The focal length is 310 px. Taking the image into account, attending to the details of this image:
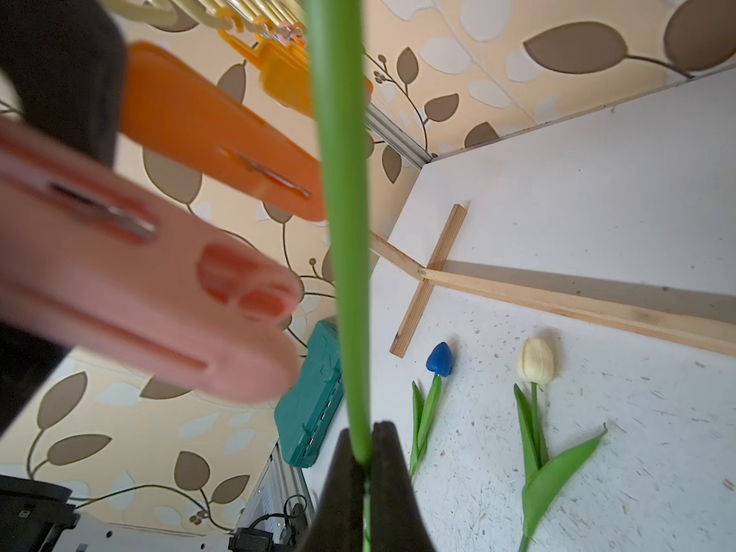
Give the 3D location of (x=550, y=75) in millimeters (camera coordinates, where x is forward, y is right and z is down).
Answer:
(412, 243, -250)

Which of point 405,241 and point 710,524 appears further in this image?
point 405,241

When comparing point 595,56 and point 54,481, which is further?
point 54,481

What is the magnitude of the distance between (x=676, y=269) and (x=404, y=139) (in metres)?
0.601

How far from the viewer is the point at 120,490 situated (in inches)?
25.91

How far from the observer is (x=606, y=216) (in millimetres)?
344

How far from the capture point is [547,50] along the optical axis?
1.258 ft

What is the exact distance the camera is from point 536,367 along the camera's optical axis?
311mm

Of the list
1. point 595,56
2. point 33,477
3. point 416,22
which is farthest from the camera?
point 33,477

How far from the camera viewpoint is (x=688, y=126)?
1.028ft

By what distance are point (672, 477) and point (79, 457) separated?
2.997 feet

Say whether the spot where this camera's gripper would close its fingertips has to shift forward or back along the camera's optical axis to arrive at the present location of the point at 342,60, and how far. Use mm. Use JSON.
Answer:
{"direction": "back", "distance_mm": 58}

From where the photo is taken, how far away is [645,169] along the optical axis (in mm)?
330

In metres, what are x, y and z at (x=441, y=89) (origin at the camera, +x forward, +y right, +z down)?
(0.546, 0.130, -0.310)

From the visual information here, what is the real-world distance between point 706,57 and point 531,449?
402 millimetres

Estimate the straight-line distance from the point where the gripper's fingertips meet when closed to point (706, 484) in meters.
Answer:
0.271

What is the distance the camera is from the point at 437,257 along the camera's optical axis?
1.789 feet

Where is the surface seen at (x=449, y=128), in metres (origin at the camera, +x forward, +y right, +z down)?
(0.632, 0.167, -0.282)

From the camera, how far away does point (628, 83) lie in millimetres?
371

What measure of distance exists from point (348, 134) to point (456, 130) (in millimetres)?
666

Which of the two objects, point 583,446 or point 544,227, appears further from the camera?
point 544,227

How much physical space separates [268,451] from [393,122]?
81.7 cm

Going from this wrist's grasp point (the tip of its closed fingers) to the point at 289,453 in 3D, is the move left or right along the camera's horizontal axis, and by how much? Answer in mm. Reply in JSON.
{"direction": "left", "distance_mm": 153}

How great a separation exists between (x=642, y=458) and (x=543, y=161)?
0.355 m

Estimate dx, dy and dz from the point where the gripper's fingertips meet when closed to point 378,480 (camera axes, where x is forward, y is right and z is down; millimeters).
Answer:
(-22, 4, -4)

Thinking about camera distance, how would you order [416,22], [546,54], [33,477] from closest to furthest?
[546,54], [416,22], [33,477]

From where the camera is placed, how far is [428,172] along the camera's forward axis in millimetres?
733
